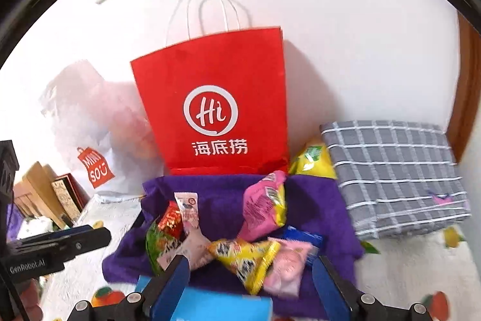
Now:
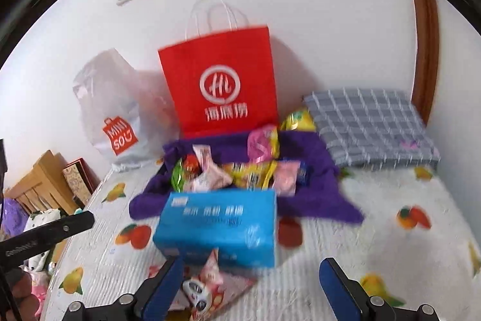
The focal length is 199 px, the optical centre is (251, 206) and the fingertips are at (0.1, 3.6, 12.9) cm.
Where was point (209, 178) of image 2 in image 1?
[190, 252]
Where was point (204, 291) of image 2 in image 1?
out of view
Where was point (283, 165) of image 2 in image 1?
[288, 243]
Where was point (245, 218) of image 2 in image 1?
out of view
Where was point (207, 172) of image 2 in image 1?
[188, 243]
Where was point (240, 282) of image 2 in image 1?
out of view
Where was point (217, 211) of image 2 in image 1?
out of view
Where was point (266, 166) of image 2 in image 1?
[264, 248]
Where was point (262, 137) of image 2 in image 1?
[263, 198]
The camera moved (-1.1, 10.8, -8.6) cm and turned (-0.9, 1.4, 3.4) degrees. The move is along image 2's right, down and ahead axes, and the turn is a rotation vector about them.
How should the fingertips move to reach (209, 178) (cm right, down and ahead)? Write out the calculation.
Same point in image 1: (190, 252)
Lens distortion: small
Without the rotation = (190, 252) rotated by (0.9, -1.4, -3.4) degrees = (188, 253)
Disparity in y = 253 - 178 = 75 px
Pixels from centre = 253 - 206 = 47 px
Depth = (focal length * move down - pixels from centre * move ahead) / disparity = (199 * 10.8 - 47 * (-8.6)) / 75 = (2149.2 - (-404.2)) / 75 = 2553.4 / 75 = 34.0 cm
Right of the camera ~ -7.3 cm
Down from the camera ~ -4.9 cm
From the fingertips = (right, down, depth) - fingertips = (-7.3, -4.9, 34.0) - (0.1, 3.6, 12.9) = (-7.4, -8.5, 21.1) cm
Between the fingers? no
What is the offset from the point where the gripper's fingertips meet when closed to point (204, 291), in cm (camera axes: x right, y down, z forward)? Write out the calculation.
Same point in image 1: out of view, so can't triangulate
Estimated depth ~ 18.3 cm
Right of the camera ~ -4.7 cm
Down from the camera ~ 8.6 cm
From the fingertips = (right, down, depth) - fingertips = (-4.7, 8.6, 18.3) - (0.1, 3.6, 12.9) = (-4.8, 5.0, 5.4) cm
Between the fingers? no
